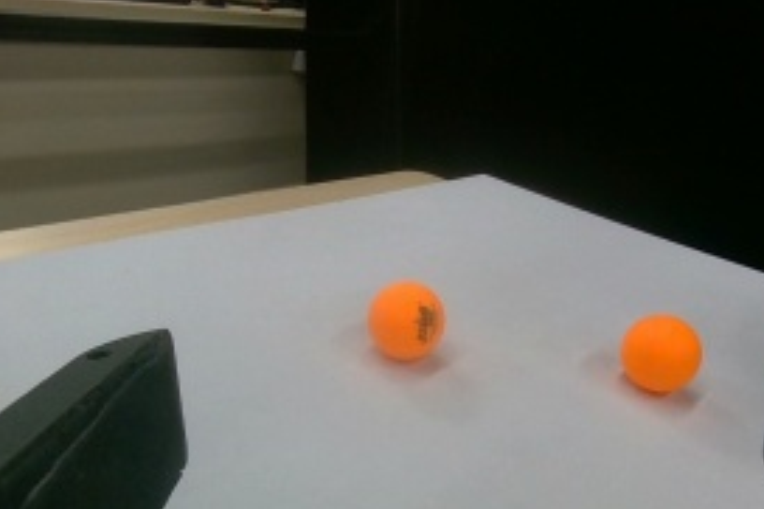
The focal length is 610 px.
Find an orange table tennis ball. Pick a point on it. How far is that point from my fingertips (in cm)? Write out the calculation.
Where the fingertips would meet: at (465, 352), depth ≈ 11.4 cm
Orange table tennis ball: at (405, 316), depth ≈ 30.1 cm
Forward = object depth - fingertip depth = 30.1 - 11.4 = 18.7 cm
Right of the fingertips ≈ -1.3 cm
Down from the fingertips ≈ -0.6 cm
Total distance = sqrt(forward^2 + right^2 + down^2) = sqrt(18.7^2 + (-1.3)^2 + (-0.6)^2) = 18.8 cm
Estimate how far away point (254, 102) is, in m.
1.68
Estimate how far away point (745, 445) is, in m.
0.29
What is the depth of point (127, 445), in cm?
7.4
